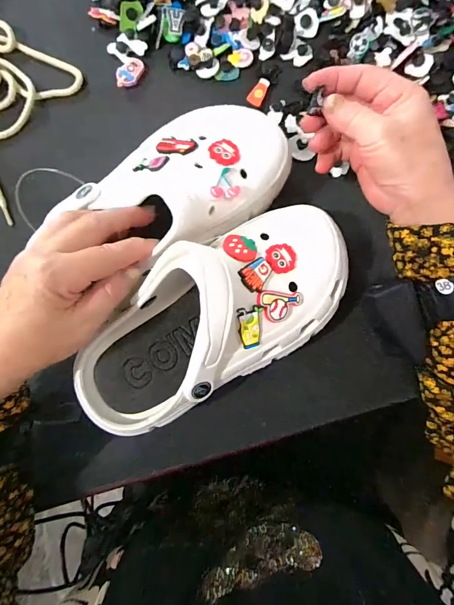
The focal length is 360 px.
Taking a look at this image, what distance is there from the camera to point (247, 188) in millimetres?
275

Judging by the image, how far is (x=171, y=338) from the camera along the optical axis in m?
0.29

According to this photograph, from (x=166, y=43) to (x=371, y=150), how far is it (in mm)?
264

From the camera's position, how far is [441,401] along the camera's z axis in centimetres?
30.1

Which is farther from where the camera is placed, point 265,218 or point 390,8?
point 390,8

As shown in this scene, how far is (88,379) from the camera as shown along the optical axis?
0.897 feet

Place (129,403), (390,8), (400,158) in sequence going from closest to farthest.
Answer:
(400,158) → (129,403) → (390,8)

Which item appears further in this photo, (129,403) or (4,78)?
(4,78)

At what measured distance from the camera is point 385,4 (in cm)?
36.5

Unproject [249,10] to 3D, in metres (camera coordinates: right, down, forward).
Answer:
(0.024, -0.314, 0.386)

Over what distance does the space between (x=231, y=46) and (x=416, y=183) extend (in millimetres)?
251

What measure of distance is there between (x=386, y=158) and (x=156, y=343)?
220mm

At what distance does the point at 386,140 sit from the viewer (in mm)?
251

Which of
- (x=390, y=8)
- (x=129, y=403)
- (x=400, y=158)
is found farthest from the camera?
(x=390, y=8)

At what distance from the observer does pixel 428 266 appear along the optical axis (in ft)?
0.90

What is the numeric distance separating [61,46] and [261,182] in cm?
28.9

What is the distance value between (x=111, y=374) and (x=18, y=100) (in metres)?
0.31

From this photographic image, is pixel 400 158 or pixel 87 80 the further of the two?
pixel 87 80

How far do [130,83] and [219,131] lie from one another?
16.2cm

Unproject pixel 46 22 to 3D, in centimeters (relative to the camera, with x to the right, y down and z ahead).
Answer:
(-19.5, -30.4, 39.0)

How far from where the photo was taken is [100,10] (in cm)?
37.8

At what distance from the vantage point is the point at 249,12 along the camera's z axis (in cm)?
38.6

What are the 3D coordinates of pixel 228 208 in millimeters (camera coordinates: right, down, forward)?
(1, -71, 273)
